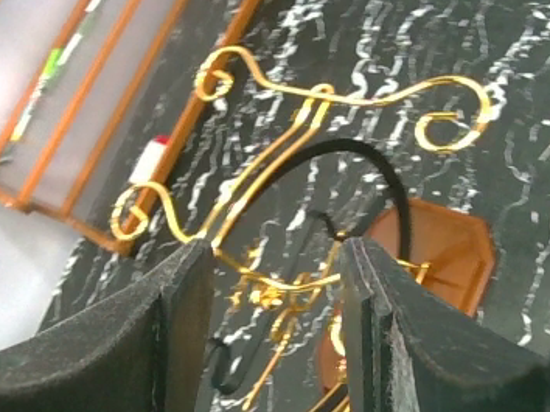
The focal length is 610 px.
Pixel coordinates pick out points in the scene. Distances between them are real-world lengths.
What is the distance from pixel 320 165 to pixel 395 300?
2.038 feet

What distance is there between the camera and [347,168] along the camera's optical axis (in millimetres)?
691

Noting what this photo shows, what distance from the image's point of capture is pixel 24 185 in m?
0.783

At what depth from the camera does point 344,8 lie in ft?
2.558

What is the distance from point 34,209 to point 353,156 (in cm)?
44.5

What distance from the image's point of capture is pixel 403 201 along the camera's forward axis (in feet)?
1.991

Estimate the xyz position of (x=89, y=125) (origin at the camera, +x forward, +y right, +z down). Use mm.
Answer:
(926, -277, -121)

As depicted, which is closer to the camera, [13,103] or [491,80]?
[491,80]

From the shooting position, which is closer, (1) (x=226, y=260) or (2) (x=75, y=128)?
(1) (x=226, y=260)

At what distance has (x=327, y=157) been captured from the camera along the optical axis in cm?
71.4

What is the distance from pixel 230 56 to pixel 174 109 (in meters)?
0.114

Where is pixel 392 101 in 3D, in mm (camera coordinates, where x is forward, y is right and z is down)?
(669, 131, -116)

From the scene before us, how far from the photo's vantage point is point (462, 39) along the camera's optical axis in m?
0.657

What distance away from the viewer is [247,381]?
2.213ft

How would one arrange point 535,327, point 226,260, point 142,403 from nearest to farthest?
point 142,403 < point 535,327 < point 226,260

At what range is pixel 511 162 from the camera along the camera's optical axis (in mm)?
577

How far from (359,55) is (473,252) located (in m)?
0.299

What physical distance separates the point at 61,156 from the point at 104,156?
0.069 meters

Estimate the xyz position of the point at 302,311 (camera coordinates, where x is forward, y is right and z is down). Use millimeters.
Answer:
(644, 29, 110)

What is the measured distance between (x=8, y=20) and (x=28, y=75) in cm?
7.8

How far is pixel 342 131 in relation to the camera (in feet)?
2.343

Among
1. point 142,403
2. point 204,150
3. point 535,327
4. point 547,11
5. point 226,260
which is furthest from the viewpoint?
point 204,150

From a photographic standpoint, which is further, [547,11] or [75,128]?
[75,128]
